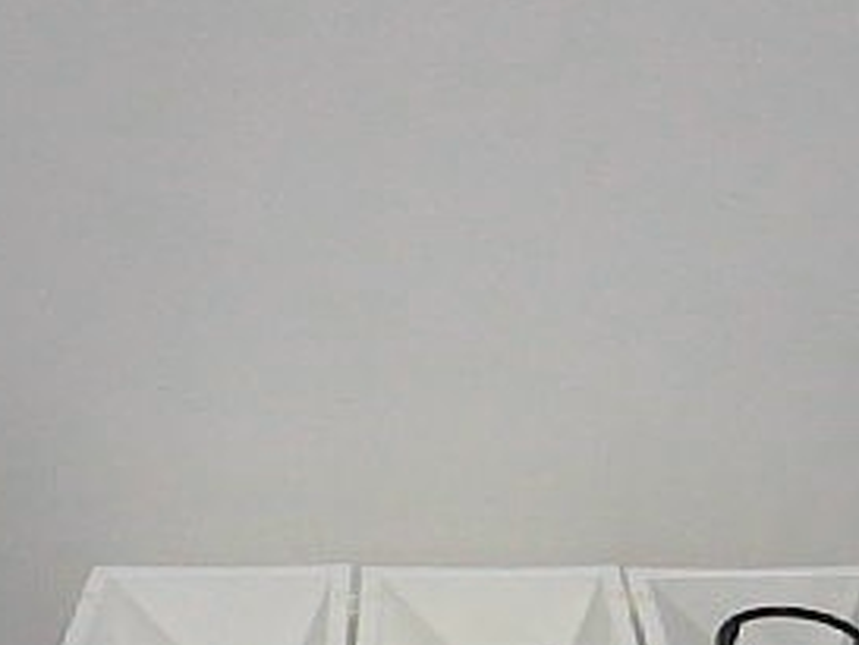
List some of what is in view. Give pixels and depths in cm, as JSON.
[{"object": "black wire tripod stand", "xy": [725, 640], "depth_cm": 92.1}]
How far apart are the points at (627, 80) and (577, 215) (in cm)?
8.0
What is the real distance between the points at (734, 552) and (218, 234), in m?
0.38
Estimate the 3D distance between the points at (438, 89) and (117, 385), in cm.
25.9
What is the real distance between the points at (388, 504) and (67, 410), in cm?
20.3
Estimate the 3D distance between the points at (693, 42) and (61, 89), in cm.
35.2
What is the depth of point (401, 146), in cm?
87.8
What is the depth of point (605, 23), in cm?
85.3
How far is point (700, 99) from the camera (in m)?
0.87
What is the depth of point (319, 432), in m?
0.95
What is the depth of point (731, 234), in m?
0.90
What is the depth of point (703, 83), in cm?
86.7
